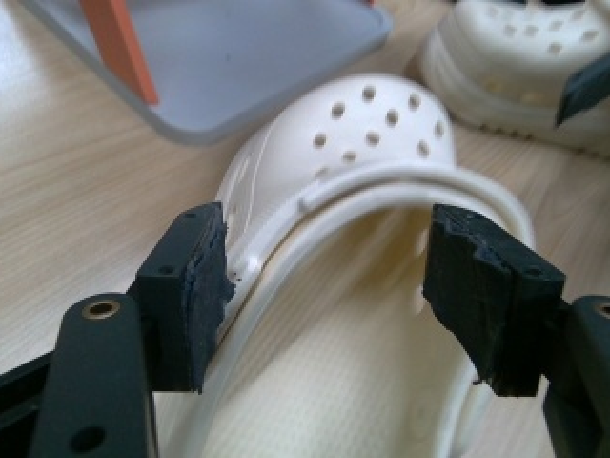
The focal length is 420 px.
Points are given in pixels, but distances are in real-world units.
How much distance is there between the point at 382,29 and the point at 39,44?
9.98 inches

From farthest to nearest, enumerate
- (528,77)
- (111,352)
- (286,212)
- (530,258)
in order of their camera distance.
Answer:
1. (528,77)
2. (286,212)
3. (530,258)
4. (111,352)

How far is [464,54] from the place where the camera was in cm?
30.1

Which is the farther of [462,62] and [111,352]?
[462,62]

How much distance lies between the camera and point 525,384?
0.262ft

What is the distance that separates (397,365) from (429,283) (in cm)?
10.9

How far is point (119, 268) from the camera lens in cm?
17.9

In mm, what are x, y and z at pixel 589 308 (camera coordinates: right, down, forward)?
(46, 13, 69)

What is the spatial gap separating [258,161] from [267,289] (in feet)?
0.30

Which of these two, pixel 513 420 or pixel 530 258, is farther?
pixel 513 420

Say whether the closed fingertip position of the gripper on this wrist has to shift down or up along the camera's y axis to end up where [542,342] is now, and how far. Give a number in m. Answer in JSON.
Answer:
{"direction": "down", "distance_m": 0.018}

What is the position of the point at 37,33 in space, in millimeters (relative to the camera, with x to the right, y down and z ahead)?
(-157, -115, 233)

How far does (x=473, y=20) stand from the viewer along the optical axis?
296 mm

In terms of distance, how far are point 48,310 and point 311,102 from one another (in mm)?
144

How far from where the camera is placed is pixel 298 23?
0.31 m

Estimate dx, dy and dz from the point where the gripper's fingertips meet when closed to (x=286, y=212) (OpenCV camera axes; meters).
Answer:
(-0.010, -0.006, 0.000)

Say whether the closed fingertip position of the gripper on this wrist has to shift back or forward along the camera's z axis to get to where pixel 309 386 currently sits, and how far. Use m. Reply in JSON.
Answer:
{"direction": "forward", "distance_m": 0.070}

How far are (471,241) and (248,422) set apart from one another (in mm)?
122

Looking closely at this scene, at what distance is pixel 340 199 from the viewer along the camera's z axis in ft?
0.39

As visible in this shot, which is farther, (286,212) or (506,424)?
(506,424)

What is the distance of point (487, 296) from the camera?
8.2 centimetres

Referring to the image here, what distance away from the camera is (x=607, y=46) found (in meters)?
0.30

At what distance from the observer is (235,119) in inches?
9.48

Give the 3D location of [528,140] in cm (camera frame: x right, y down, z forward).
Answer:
(18.6, -7.4, 35.1)

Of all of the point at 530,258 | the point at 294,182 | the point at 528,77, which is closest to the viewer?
the point at 530,258

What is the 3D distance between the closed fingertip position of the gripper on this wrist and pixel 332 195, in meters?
0.01

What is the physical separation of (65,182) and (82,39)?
0.09 meters
